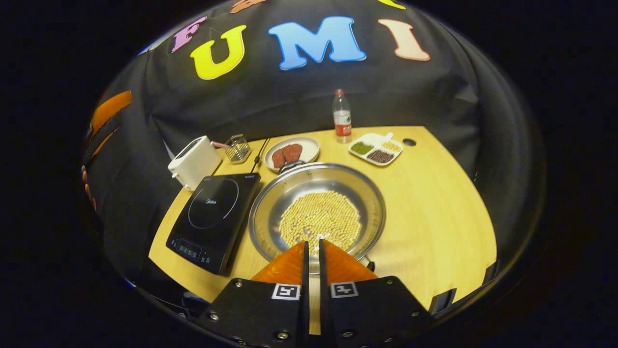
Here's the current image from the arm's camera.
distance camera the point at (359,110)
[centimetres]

58.4 cm

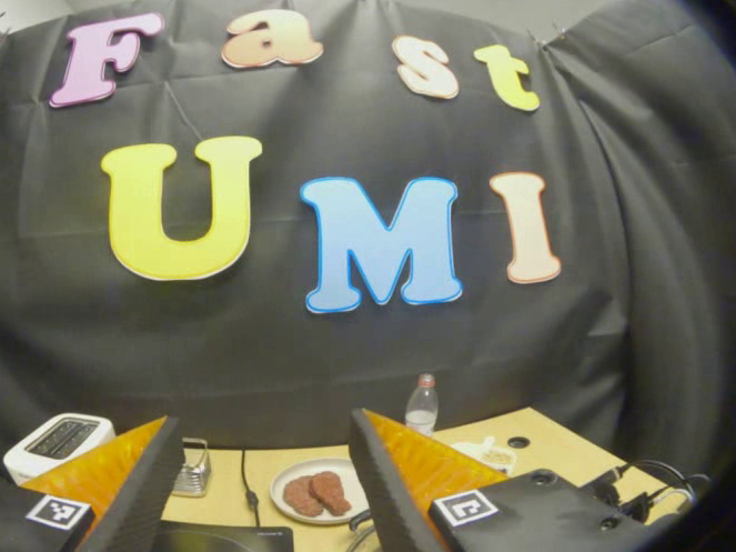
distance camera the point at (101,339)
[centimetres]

57.4 cm

